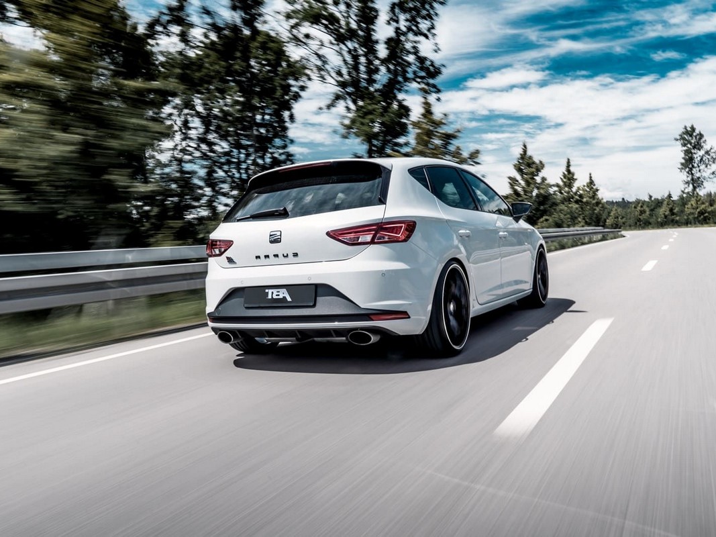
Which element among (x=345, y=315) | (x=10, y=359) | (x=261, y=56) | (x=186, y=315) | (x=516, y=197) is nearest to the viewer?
(x=345, y=315)

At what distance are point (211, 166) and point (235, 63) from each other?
2673 mm

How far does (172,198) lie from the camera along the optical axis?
39.3 feet

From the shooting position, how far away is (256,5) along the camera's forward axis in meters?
16.0

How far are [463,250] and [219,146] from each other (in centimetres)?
1098

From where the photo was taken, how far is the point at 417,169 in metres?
5.47

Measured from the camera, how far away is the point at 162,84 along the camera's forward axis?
10179mm

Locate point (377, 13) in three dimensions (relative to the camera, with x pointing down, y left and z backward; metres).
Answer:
(-8.35, -0.64, -21.85)

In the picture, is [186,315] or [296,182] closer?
[296,182]

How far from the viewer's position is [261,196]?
211 inches

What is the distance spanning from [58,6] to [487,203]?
6435 mm

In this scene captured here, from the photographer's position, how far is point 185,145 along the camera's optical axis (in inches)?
560

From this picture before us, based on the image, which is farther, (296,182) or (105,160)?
(105,160)

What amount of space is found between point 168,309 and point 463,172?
432 centimetres

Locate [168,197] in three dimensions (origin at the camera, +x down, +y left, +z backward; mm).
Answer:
(-1250, 3310, -11670)

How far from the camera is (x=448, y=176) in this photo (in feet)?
20.0

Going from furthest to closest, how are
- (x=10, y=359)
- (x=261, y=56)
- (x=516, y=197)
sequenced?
1. (x=516, y=197)
2. (x=261, y=56)
3. (x=10, y=359)

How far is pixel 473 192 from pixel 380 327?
2369mm

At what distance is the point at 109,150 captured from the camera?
925 cm

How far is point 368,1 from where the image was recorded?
21.4 m

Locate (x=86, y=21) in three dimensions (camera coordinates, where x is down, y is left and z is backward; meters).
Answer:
(-3.35, 3.68, -9.03)

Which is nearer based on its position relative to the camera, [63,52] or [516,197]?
[63,52]

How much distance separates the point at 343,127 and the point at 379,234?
15.7 metres
